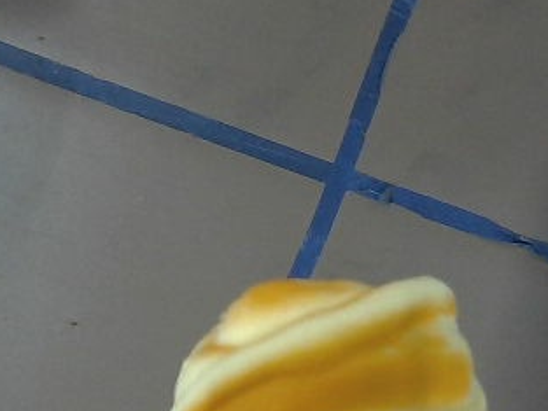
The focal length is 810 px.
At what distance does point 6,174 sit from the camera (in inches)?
14.75

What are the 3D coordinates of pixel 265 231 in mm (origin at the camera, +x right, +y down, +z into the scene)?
(-4, 12, 384)

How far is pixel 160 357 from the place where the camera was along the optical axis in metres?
0.393

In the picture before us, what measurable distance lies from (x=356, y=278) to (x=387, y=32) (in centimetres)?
11.5

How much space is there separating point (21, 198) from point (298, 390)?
11.19 inches

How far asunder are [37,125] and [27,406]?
13.9 centimetres

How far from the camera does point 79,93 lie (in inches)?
14.54

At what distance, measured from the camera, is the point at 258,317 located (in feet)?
0.426

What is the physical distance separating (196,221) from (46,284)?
3.08 inches

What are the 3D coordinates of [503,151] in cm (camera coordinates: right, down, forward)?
(10.6, -2.5, 38.0)

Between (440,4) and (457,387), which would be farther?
(440,4)

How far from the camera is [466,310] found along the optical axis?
39.4 centimetres

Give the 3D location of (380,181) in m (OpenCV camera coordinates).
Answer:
(0.050, -0.011, 0.381)

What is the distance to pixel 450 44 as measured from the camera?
37.0 centimetres

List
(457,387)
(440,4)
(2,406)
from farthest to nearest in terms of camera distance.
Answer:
(2,406)
(440,4)
(457,387)

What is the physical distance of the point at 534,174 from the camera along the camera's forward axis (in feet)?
1.255

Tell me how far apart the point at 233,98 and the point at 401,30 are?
0.267 feet

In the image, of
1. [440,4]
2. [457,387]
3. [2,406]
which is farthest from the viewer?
[2,406]

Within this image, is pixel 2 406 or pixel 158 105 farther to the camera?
pixel 2 406

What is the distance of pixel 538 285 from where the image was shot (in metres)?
0.393

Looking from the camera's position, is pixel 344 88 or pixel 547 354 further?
pixel 547 354

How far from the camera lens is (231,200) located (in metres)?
0.380
